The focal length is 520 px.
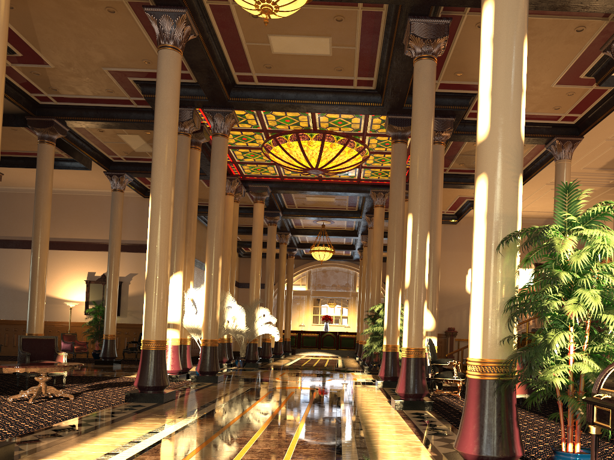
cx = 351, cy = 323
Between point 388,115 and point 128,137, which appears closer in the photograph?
point 388,115

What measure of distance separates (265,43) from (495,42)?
6616 mm

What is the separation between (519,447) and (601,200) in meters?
18.0

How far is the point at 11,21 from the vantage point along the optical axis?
8790mm

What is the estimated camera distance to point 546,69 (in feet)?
32.2

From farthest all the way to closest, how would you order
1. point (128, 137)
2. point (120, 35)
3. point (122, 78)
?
point (128, 137), point (122, 78), point (120, 35)

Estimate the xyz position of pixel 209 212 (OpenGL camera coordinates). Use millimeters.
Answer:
(-3034, 2396, -11295)

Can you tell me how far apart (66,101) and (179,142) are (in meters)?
2.99

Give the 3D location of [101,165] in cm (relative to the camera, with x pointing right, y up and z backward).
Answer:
(-737, 466, -1544)

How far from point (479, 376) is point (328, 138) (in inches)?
418

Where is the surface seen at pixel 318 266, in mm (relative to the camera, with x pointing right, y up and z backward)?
(-1949, 3587, -33030)

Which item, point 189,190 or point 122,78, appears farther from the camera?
point 189,190

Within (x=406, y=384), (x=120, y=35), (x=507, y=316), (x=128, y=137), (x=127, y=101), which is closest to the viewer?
(x=507, y=316)

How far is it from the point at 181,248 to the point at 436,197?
18.5 ft

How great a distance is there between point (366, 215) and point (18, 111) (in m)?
11.6

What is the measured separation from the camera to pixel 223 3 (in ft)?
26.6

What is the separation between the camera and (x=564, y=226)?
355 cm

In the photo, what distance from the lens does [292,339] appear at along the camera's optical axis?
30.2m

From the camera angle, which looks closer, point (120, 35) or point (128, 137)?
point (120, 35)

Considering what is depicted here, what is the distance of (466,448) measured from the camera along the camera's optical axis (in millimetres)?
3749

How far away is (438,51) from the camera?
8.03 m

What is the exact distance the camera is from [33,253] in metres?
12.0

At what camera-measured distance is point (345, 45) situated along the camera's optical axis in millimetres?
9190
